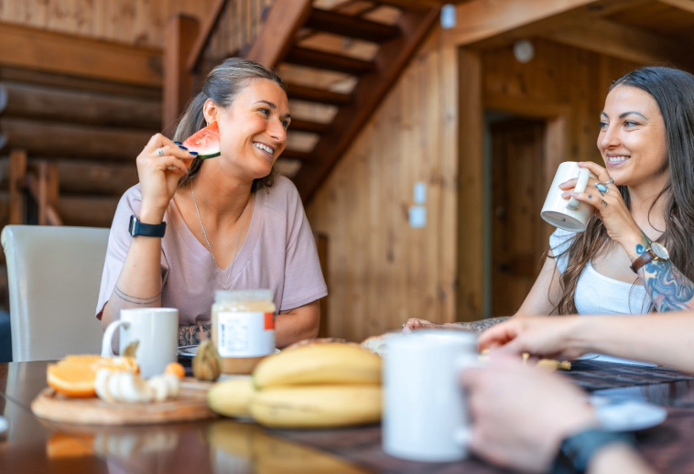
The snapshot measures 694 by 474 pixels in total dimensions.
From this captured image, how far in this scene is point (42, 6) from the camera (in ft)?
18.9

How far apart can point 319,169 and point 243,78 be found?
375 centimetres

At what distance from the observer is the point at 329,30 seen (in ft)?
14.7

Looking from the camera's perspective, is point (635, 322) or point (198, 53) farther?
point (198, 53)

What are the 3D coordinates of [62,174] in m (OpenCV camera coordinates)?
(-2.57, -0.57, 5.85)

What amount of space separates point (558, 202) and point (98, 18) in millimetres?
5702

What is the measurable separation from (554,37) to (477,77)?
0.79 meters

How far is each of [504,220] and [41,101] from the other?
429cm

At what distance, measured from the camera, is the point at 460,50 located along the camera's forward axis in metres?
4.55

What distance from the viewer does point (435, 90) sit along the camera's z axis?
15.4 ft

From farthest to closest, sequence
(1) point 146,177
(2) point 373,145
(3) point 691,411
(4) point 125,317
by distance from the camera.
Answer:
(2) point 373,145, (1) point 146,177, (4) point 125,317, (3) point 691,411

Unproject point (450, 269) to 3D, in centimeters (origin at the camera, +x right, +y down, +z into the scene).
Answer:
(72, 23, 449)

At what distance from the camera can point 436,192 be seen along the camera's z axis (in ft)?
15.2

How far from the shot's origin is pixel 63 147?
19.3ft

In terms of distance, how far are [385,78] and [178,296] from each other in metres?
3.60

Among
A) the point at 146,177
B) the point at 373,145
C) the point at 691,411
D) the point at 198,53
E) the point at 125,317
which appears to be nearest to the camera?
the point at 691,411

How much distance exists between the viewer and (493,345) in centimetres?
92

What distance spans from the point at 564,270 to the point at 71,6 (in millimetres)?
5621

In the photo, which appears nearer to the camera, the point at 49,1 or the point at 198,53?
the point at 198,53

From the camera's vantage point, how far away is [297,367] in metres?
0.73

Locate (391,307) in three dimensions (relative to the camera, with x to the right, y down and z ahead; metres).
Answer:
(0.35, 0.56, 5.08)

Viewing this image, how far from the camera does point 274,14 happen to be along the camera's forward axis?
429 centimetres

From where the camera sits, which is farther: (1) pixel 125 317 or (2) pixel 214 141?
(2) pixel 214 141
